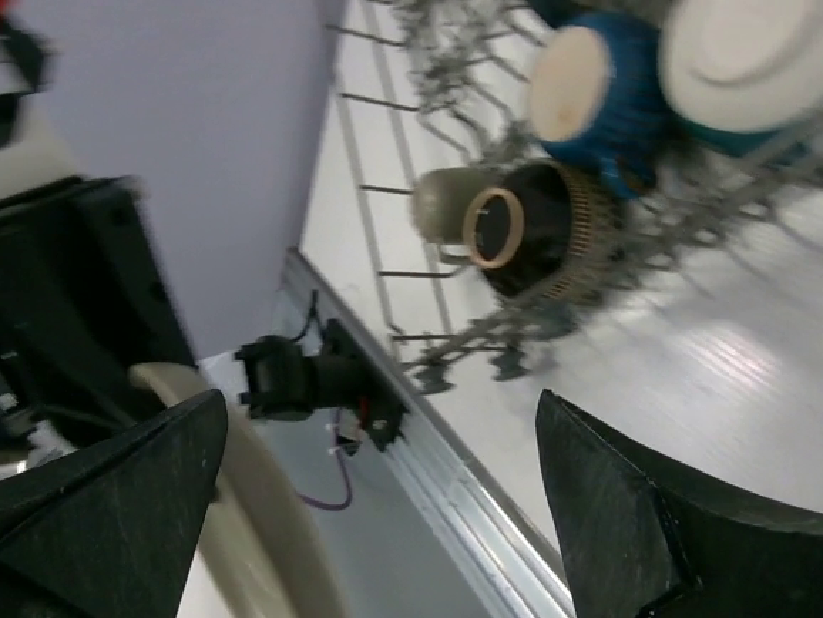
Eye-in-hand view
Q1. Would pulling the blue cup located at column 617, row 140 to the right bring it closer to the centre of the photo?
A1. no

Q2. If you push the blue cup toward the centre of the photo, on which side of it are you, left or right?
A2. right

